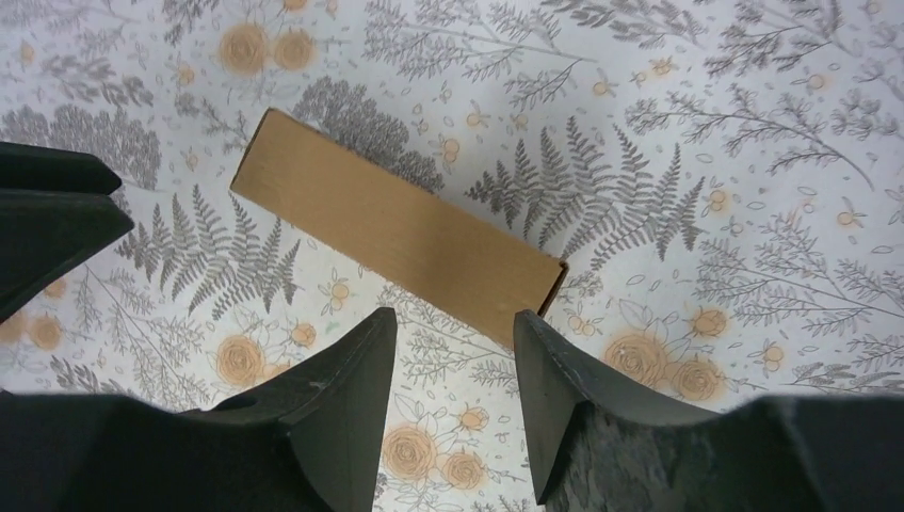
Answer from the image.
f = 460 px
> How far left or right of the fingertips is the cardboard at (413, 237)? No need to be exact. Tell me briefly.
From here, 2 centimetres to the left.
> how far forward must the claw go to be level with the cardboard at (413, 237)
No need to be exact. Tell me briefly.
8 centimetres ahead.
